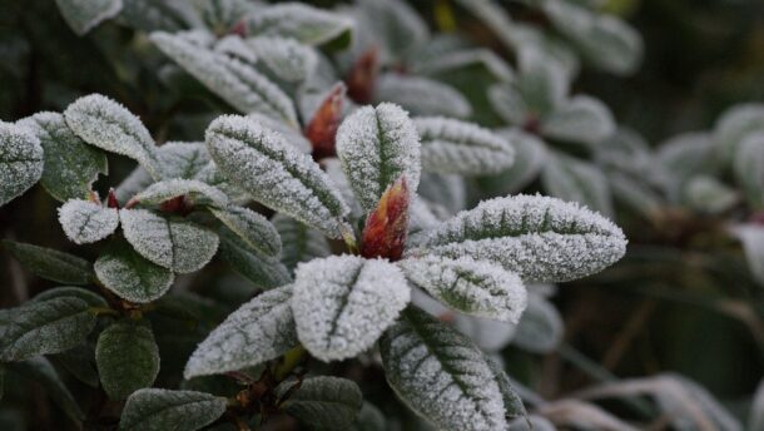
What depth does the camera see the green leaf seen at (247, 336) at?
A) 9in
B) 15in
B
